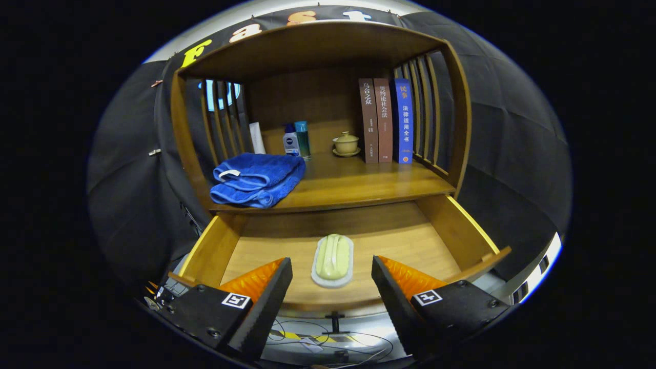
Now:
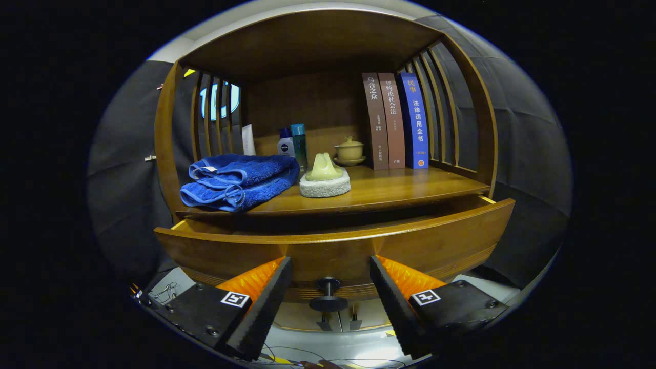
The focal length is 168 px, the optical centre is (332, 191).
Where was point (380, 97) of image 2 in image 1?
[373, 102]
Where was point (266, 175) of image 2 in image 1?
[282, 177]
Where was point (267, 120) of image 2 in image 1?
[270, 114]
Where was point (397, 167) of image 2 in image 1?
[385, 161]
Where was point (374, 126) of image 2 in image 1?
[367, 128]
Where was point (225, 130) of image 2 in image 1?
[235, 128]
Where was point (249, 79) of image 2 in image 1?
[251, 79]
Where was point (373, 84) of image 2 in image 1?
[368, 90]
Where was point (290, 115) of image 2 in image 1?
[292, 110]
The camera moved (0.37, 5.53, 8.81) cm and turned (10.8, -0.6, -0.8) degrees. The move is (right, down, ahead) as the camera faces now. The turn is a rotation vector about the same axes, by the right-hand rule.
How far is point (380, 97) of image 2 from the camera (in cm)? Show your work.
Same point in image 1: (373, 102)
Lens distortion: too large to triangulate
Estimated depth ≈ 29.8 cm
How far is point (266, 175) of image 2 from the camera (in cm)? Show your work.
Same point in image 1: (282, 177)
Lens distortion: small
Corrected for the turn = (282, 177) rotated by (-10.8, 0.6, 0.8) degrees = (284, 208)
Parallax in y = 208 − 175 = 33 px
Pixels from centre = 208 − 191 = 17 px
Depth = (focal length × move down − pixels from centre × move ahead) ÷ parallax = (168 × 5.53 − 17 × 8.81) ÷ 33 = (929.04 − 149.77) ÷ 33 = 779.27 ÷ 33 = 23.6 cm
